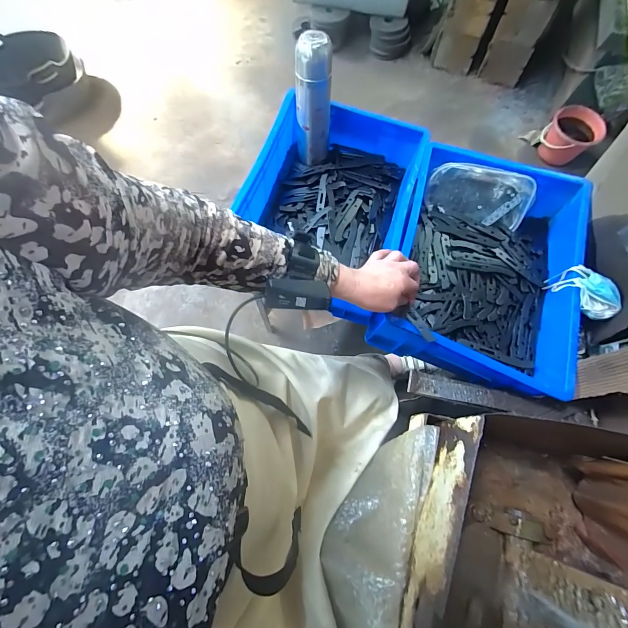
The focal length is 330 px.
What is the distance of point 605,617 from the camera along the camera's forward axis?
1.202ft

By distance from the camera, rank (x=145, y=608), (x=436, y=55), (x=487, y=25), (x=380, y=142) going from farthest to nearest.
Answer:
(x=436, y=55) > (x=487, y=25) > (x=380, y=142) > (x=145, y=608)

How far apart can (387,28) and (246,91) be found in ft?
2.702

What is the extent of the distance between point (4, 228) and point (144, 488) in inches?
5.05

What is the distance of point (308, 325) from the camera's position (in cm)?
121.5

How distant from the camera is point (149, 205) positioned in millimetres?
243

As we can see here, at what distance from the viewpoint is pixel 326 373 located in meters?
0.532

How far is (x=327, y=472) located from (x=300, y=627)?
0.690ft

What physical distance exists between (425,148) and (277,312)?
2.738 feet

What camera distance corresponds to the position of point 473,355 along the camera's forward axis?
1.619ft

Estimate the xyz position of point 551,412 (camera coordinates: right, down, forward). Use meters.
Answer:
(0.368, 0.153, 0.514)

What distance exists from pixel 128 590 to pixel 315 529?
395 mm

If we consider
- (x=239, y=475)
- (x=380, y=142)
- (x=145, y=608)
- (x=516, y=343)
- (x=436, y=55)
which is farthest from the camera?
(x=436, y=55)

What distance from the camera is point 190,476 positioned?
0.173 m

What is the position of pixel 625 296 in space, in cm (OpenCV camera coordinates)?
(47.5, -2.6, 50.4)

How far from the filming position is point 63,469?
136 mm

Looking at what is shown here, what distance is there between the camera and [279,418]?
17.30 inches

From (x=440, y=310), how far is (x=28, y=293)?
0.585 metres

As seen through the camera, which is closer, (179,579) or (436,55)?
(179,579)

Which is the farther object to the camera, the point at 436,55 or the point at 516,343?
the point at 436,55

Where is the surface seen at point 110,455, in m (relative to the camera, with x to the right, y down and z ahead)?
(-0.093, 0.065, 0.151)

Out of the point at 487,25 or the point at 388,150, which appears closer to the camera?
the point at 388,150

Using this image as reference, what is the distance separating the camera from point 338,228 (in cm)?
68.4
